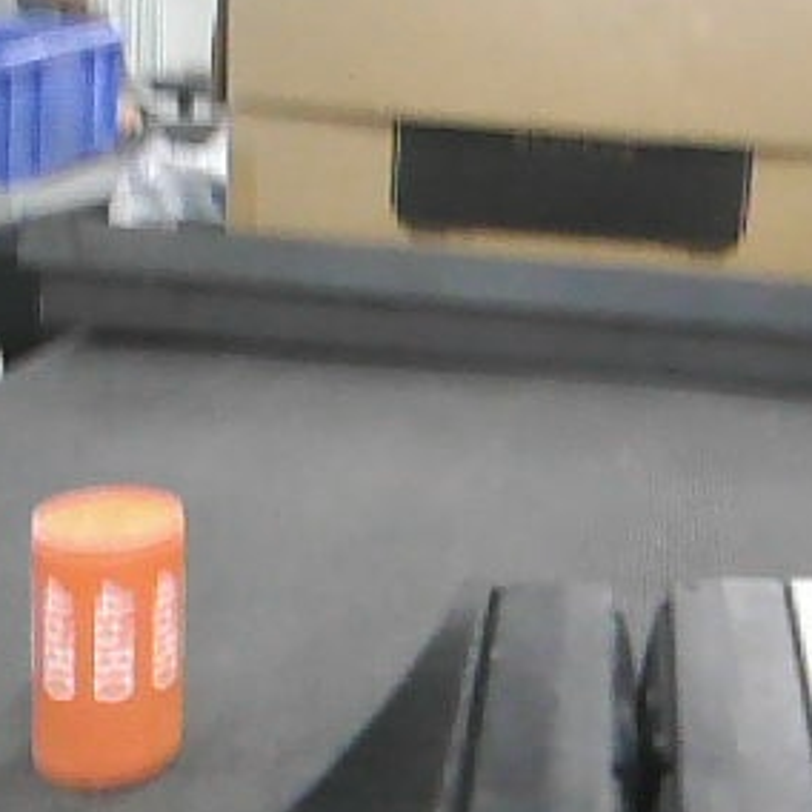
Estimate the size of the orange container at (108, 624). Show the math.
True size: about 9.2 cm
Opposite edges: (108, 487), (108, 787)
Size in the image = 787 - 487 = 300 px
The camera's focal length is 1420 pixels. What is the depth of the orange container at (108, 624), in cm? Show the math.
Depth = focal length * true size / size in the image = 1420 * 9.2 / 300 = 43.5 cm
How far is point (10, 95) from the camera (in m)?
1.492
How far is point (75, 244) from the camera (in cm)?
92.7
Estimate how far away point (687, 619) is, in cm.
10.2
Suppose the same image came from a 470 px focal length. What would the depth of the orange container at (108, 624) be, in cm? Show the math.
Depth = focal length * true size / size in the image = 470 * 9.2 / 300 = 14.4 cm
